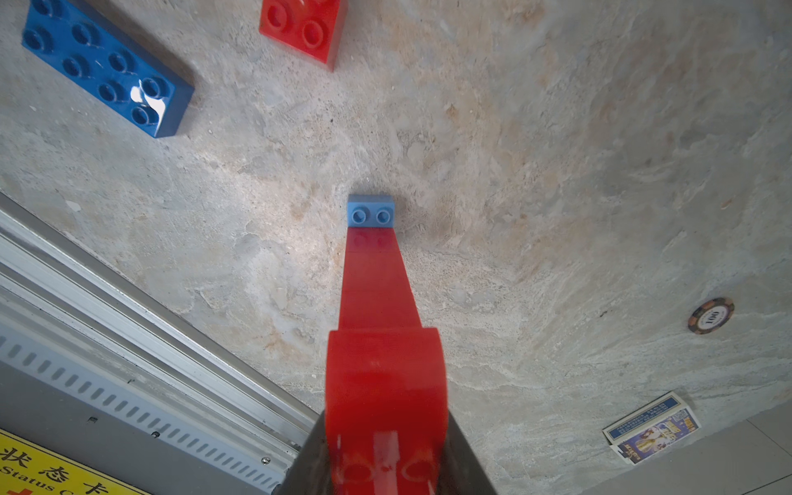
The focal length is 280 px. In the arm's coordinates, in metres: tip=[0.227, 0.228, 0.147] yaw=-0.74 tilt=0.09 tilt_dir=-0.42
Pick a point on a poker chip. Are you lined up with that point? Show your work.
Poker chip: at (710, 317)
Going straight down, the gripper lands at: (371, 250)
Offset right in the image ≈ 0.339 m
Offset up in the image ≈ -0.075 m
Image right, in the arm's axes = (cos(yaw), sin(yaw)) = (cos(-0.74), sin(-0.74)) = (0.738, -0.674)
Image up, in the arm's axes = (-sin(yaw), cos(yaw)) = (0.674, 0.738)
Move = offset right × image right + offset up × image up = 0.339 × (0.738, -0.674) + (-0.075) × (0.674, 0.738) = (0.200, -0.284) m
Target = tip + move = (0.227, 0.228) + (0.200, -0.284) = (0.427, -0.056) m
Distance to move = √(0.200² + (-0.284)²) = 0.347 m
Lined up (within 0.02 m)? 0.347 ≥ 0.02, so no
